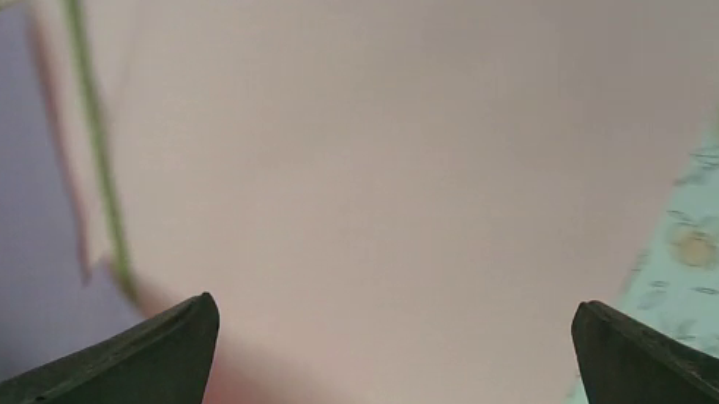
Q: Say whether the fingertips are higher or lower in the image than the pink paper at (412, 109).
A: In the image, the fingertips appear lower than the pink paper at (412, 109).
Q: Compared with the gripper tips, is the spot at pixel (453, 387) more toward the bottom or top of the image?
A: The spot at pixel (453, 387) is closer to the bottom edge than the gripper tips.
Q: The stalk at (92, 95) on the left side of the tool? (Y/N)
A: Y
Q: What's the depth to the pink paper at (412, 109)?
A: Close to 235 mm.
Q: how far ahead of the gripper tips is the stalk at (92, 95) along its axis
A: Approximately 168 mm.
